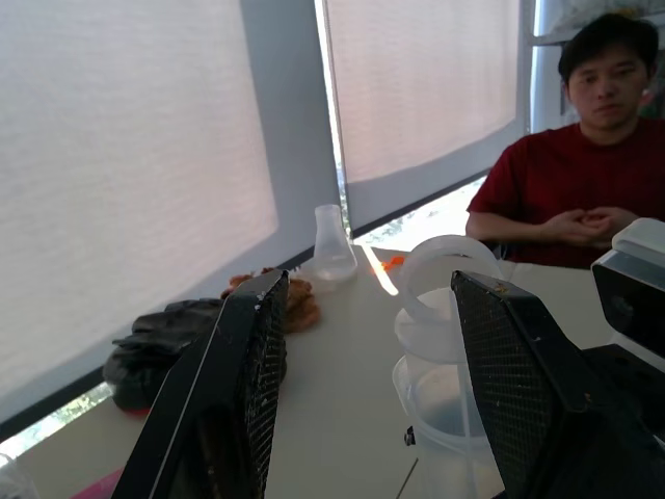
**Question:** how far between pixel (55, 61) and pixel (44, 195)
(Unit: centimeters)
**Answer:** That's roughly 20 cm.

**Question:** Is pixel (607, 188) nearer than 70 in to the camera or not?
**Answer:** Yes.

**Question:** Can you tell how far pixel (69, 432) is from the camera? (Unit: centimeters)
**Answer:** Depth: 49 cm.

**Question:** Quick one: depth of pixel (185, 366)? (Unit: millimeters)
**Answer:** Close to 65 mm.

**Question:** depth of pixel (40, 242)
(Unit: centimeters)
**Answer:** That's 63 cm.

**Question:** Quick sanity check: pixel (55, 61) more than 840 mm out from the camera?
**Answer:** No.

